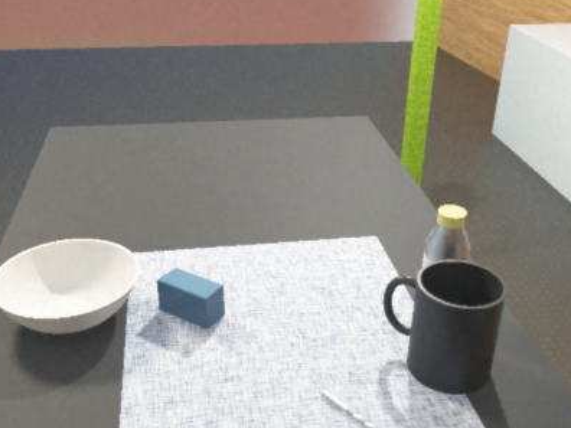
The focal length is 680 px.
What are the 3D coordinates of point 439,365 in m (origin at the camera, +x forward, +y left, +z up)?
(0.669, -0.150, -0.148)

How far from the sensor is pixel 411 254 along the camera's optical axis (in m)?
0.917

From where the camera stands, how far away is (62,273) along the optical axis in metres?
0.829

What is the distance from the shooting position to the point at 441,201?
285.0cm

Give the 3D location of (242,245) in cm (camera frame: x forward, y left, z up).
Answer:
(92.8, 5.8, -4.3)

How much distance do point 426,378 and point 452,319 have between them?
0.081 meters

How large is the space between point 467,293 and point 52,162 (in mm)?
759

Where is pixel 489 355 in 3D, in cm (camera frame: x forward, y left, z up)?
(67.1, -20.0, -13.8)

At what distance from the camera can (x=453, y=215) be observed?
0.733m

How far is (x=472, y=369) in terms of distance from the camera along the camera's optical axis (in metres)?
0.666

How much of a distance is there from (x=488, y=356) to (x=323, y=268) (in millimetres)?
267

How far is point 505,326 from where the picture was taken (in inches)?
30.72

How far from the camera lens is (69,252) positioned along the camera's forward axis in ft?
2.736

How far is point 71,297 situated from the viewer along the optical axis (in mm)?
809

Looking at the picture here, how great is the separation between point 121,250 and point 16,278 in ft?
0.402

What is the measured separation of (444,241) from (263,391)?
25.0cm

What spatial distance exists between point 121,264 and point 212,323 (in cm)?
13.9

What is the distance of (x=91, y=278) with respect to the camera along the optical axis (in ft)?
2.723
